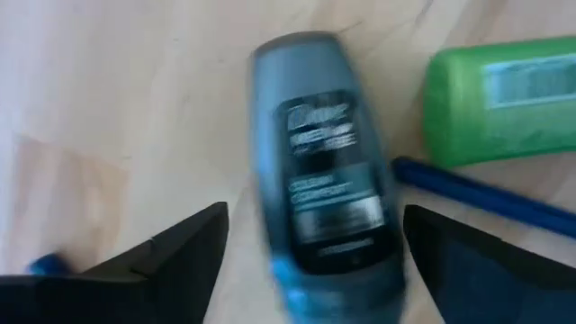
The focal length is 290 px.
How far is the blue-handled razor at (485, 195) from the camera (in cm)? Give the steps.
Physical size ≈ 1.4 cm
Opposite edges: (481, 208), (489, 184)
Size in the image = sqrt((489 - 481)^2 + (208 - 184)^2) = 25 px
Distance from the camera = focal length * physical size / size in the image = 290 * 1.4 / 25 = 16.2 cm
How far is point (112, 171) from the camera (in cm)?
14.9
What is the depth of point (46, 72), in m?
0.132
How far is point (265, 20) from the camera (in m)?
0.133
